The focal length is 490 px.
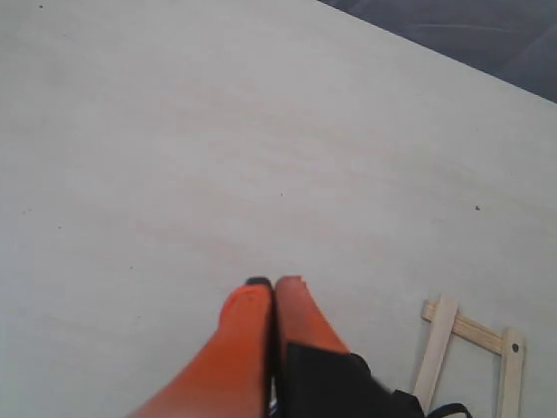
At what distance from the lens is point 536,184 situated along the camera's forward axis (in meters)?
0.58

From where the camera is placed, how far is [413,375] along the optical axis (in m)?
0.45

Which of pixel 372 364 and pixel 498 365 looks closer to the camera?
pixel 372 364

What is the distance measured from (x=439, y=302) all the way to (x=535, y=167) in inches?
9.47

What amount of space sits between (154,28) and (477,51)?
1.683 feet

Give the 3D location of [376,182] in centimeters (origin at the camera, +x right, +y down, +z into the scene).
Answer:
(10.2, -2.8, 51.1)

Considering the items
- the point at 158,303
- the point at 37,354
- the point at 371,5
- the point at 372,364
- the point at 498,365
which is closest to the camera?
the point at 37,354

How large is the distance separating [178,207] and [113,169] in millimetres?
66

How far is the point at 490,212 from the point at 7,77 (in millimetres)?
501

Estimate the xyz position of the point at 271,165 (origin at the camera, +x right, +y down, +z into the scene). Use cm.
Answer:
(-0.7, -4.3, 47.9)

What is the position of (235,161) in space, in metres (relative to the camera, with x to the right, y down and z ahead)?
(-0.042, -0.045, 0.468)

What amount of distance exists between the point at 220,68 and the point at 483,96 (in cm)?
33.4

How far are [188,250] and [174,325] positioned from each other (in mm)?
63

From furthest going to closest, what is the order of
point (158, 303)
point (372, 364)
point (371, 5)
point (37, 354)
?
point (371, 5)
point (372, 364)
point (158, 303)
point (37, 354)

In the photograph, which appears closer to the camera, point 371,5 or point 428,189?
point 428,189

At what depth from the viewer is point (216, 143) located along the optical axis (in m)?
0.47

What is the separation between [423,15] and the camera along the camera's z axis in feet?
2.38

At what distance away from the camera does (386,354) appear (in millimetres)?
446

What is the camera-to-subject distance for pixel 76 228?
40.0cm

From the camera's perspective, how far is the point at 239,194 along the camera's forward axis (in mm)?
456

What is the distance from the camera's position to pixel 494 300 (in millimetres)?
504

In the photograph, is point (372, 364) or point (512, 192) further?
point (512, 192)

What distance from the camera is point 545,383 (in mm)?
487
